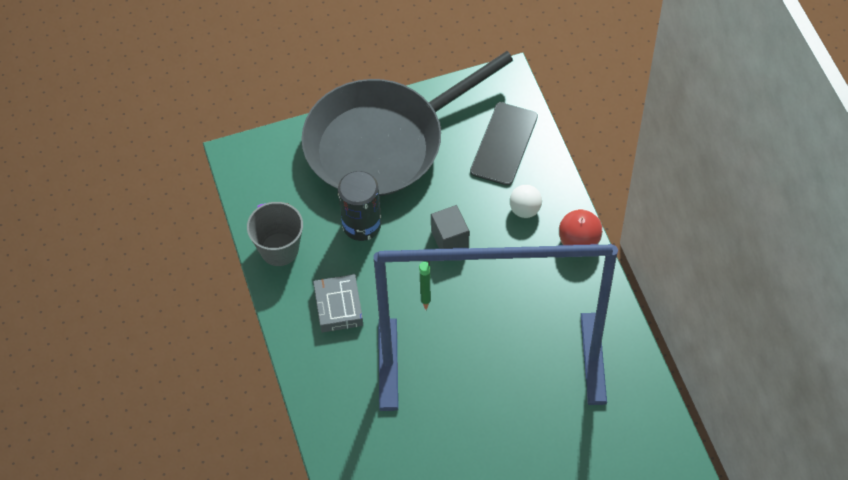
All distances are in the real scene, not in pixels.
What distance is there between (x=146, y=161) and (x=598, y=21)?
1175mm

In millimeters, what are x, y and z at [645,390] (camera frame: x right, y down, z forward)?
(351, 239, 2485)

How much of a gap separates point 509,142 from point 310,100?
1200mm

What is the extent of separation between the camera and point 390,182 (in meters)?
2.687

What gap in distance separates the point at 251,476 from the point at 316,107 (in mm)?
971

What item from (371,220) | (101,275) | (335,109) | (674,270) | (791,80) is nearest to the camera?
(791,80)

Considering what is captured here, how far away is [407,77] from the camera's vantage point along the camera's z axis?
385.8 cm

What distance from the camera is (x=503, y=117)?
2.746 m

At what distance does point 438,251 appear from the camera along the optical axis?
220.5cm

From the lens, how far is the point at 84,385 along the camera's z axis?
3.449m

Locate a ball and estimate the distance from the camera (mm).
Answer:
(525, 201), 2607 mm

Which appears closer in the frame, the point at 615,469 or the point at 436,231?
the point at 615,469

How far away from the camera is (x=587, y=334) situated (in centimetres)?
252.3

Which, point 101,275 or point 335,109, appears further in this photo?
point 101,275

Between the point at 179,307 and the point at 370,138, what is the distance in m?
0.988

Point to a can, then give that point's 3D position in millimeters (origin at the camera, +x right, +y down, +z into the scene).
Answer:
(359,205), at (-104, -56, 2532)

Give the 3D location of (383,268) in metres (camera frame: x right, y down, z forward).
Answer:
(-0.058, 0.041, 2.228)

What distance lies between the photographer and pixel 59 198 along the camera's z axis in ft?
12.130

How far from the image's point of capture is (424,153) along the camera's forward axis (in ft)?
8.910
